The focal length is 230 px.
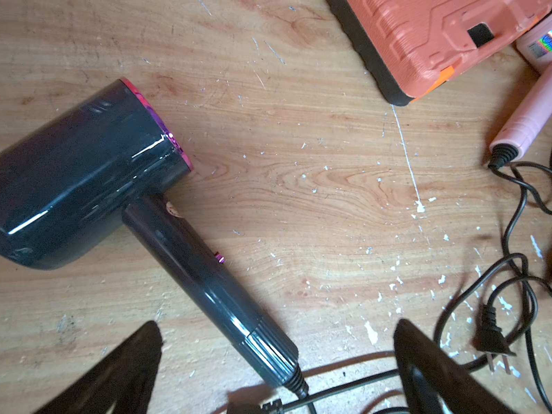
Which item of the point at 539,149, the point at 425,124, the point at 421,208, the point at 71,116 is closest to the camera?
the point at 71,116

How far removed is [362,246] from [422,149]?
0.139 m

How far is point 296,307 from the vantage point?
0.712 ft

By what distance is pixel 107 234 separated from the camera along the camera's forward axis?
6.27 inches

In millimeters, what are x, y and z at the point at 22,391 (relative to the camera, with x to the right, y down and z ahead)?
(-177, 120, 165)

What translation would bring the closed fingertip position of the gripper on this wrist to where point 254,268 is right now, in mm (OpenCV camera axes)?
(-20, 4, 116)

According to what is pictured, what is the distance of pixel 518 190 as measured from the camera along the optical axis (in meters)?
0.306

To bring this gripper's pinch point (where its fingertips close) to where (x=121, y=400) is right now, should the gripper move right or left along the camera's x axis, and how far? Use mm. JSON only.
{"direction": "left", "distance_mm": 51}

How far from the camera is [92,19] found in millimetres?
215

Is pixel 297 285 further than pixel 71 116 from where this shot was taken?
Yes

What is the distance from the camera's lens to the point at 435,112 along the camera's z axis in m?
0.293

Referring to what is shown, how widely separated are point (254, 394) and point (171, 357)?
0.074 metres

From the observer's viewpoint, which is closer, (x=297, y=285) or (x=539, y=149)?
(x=297, y=285)

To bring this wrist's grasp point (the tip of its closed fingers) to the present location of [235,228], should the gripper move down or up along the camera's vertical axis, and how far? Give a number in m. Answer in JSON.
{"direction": "up", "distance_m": 0.030}

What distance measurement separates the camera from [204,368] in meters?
0.191

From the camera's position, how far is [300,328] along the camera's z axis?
215mm

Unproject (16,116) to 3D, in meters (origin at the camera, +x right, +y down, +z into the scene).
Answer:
(-0.215, -0.071, 0.189)

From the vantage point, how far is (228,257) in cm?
20.9

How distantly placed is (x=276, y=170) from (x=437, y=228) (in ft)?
0.639

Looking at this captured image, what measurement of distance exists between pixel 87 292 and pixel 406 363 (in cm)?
21.6

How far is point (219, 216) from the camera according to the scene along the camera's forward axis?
0.700ft

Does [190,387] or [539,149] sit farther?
[539,149]

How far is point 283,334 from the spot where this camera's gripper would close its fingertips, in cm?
9.8

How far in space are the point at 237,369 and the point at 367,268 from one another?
0.487 ft

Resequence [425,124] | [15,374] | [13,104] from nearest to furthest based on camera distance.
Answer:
[15,374] < [13,104] < [425,124]

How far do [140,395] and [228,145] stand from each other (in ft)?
0.609

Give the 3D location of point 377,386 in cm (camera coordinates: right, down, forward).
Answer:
(9.5, 15.8, 22.3)
